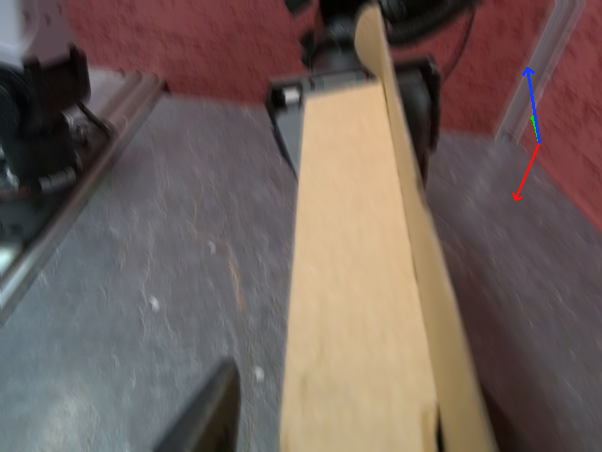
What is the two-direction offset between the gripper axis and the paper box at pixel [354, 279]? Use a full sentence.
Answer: Centering the claw on the paper box at pixel [354, 279] means moving it 0.3 inches right and 0.8 inches up.
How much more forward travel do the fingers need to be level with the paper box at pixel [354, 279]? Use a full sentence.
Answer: Looking down the gripper's axis, the fingertips are behind the paper box at pixel [354, 279] by 0.5 inches.
